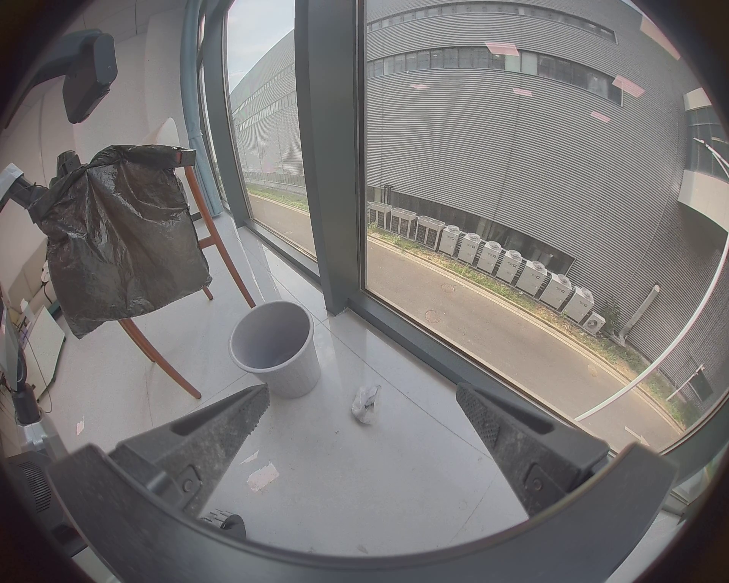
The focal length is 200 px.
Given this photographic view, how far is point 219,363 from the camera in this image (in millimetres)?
617

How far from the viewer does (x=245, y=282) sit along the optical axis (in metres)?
0.985

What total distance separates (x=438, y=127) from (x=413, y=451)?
80.2 cm

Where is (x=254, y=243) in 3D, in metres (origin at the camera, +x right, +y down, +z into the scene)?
(-0.810, -0.359, 1.333)

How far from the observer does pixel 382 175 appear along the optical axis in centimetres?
51.3

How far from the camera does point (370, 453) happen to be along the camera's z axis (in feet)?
1.418

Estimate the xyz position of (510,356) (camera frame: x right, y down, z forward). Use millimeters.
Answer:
(433, 190, 481)

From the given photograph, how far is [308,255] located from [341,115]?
74.9 centimetres

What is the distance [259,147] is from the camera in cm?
92.2

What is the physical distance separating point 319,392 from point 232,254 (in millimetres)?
1174

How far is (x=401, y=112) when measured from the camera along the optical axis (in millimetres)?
376

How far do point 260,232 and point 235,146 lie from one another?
767mm

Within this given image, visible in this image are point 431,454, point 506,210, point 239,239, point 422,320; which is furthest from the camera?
point 239,239

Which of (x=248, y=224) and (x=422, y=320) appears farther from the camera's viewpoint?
(x=248, y=224)

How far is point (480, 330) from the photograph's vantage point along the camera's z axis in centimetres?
52.5

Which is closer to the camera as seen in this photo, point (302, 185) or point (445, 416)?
point (445, 416)

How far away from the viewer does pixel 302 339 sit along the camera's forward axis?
611mm

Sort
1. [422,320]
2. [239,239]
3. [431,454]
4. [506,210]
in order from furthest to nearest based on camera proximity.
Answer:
[239,239] → [422,320] → [431,454] → [506,210]

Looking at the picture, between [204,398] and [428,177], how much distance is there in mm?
961

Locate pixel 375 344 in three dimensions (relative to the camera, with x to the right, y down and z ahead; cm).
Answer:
(4.2, 19.1, 69.9)

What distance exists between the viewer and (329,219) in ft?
1.832

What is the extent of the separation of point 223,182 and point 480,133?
183.2cm

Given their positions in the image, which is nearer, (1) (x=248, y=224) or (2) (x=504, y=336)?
(2) (x=504, y=336)
